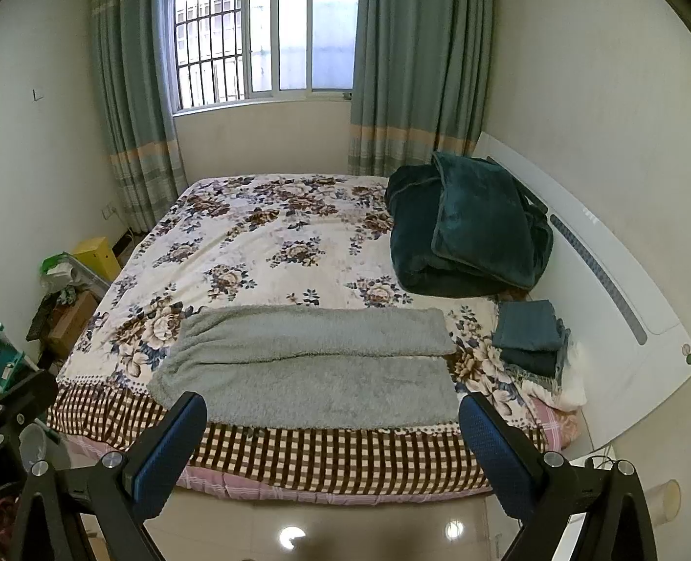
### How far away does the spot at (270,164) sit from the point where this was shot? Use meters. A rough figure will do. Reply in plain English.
It's 2.0 metres away.

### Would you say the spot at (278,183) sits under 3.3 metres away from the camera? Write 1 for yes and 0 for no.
1

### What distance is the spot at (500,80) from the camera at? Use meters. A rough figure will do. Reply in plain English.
About 1.4 metres.

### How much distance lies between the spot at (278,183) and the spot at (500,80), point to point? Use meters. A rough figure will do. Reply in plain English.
Looks like 1.6 metres.

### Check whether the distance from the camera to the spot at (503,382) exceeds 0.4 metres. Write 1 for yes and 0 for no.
1

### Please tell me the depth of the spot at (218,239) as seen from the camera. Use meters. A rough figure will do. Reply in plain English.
About 1.3 metres from the camera.

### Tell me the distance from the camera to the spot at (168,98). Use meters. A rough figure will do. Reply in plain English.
Depth: 1.6 metres.

